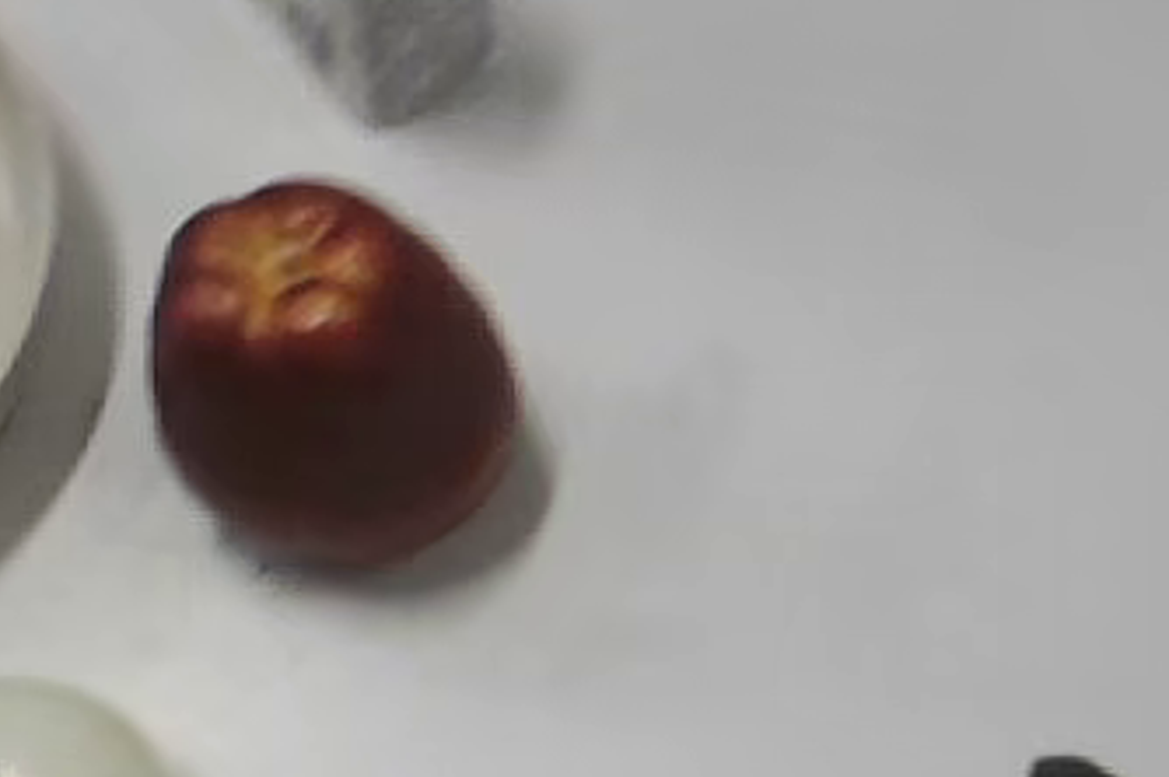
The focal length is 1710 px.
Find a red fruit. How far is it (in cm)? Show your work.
Location: (334, 390)
Opposite edges: (202, 496), (439, 258)
Span in pixels = sqrt((439 - 202)^2 + (496 - 258)^2) = 336 px
Physical span: about 5.9 cm
Depth = focal length * physical span / span in pixels = 1710 * 5.9 / 336 = 30.0 cm
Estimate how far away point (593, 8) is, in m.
0.366
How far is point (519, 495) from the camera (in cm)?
32.2
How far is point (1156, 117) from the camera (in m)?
0.349
